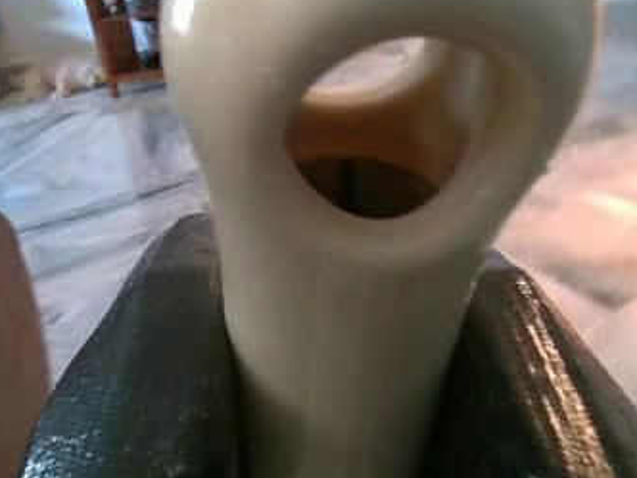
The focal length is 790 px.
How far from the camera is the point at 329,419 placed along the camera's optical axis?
68mm

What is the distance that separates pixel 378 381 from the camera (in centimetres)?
6.5

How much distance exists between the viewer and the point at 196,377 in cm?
6.4

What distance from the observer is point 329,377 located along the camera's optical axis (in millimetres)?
65

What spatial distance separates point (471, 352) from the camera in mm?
74

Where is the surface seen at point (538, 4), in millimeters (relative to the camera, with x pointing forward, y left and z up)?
(78, -22, 23)

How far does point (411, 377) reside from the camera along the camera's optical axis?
0.07 metres

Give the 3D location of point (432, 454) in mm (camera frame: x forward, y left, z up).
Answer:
(76, -11, -20)

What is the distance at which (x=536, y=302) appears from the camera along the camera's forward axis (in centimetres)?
8.0

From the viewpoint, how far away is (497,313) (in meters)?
0.08

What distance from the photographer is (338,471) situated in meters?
0.07
